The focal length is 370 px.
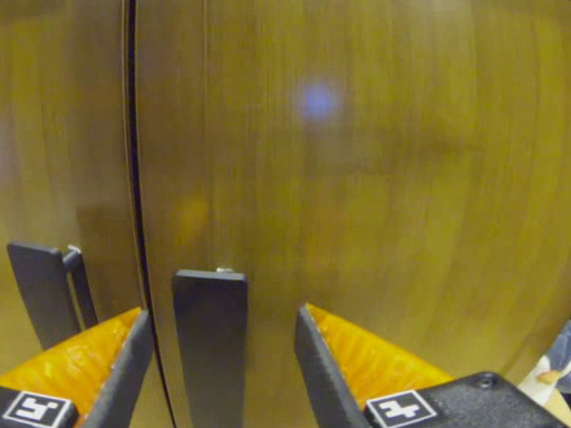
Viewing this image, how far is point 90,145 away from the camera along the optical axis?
0.14 metres

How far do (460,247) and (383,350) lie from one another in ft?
0.26

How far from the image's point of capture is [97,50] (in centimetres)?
12.6

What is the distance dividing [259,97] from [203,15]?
0.153ft

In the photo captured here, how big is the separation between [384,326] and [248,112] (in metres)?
0.14

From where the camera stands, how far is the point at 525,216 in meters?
0.16

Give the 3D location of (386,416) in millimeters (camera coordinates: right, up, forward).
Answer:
(28, -57, 74)

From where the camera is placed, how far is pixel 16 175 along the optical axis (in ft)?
0.48

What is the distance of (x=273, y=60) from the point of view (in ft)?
0.43

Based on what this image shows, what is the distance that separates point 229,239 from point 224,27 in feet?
0.35

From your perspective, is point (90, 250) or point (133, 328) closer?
point (133, 328)

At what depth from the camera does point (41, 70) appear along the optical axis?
126 mm

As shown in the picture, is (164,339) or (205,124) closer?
(205,124)

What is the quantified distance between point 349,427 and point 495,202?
13.6 centimetres

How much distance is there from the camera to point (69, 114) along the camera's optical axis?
5.36 inches

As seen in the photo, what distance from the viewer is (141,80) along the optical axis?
0.436 feet

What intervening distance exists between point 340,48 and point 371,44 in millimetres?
14

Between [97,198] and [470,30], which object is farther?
[97,198]

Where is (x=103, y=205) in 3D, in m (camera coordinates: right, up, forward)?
(-0.087, 0.003, 0.155)

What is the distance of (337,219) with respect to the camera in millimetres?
159

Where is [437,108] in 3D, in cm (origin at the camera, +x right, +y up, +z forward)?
(6.8, 4.8, 13.9)
